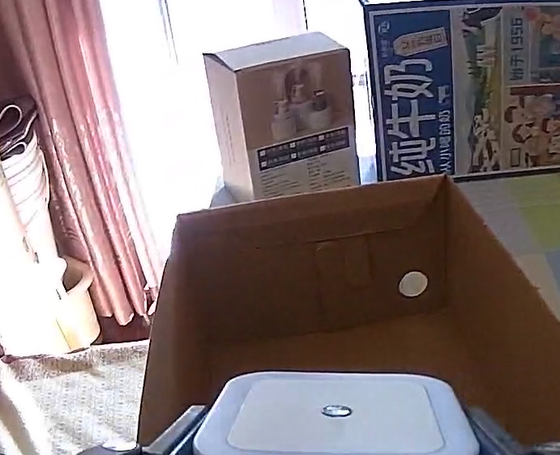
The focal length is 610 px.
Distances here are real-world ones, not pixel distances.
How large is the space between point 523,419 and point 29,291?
1210 millimetres

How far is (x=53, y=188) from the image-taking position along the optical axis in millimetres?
1639

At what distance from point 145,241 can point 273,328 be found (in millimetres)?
1334

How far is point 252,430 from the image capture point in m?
0.118

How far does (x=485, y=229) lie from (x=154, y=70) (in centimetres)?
161.5

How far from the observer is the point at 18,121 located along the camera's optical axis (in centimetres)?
137.0

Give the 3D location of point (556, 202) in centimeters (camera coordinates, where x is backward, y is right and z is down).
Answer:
(-63.5, 31.1, -3.2)

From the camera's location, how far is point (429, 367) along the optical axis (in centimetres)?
44.5

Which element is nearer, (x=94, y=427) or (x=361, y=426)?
(x=361, y=426)

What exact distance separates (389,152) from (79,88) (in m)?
1.116

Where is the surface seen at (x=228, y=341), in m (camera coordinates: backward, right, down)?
(-0.498, -0.044, 0.094)

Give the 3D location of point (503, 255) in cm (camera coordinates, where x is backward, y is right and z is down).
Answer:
(-34.6, 13.4, 1.6)

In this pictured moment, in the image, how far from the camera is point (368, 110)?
2.218 feet

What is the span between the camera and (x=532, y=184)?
26.70 inches

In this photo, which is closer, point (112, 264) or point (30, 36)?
point (30, 36)

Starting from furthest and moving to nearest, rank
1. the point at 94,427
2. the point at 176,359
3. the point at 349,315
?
the point at 94,427
the point at 349,315
the point at 176,359

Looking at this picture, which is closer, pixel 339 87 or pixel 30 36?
pixel 339 87

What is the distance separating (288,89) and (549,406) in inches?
16.87

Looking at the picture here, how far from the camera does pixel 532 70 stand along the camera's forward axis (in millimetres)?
632

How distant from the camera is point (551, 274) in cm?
52.6

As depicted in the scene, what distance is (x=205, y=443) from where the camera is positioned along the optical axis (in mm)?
114

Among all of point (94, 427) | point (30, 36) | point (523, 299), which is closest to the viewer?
point (523, 299)

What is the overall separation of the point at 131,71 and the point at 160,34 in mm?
328
